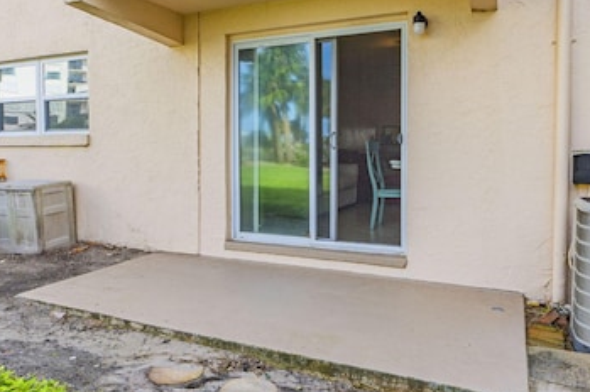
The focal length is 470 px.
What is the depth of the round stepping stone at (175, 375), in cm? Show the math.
Opposite edges: (147, 374), (203, 374)
Physical span ≈ 34.3 cm
Apparent span = 203 − 147 = 56 px
Distance = focal length × physical span ÷ apparent span = 470 × 34.3 ÷ 56 = 287.9 cm
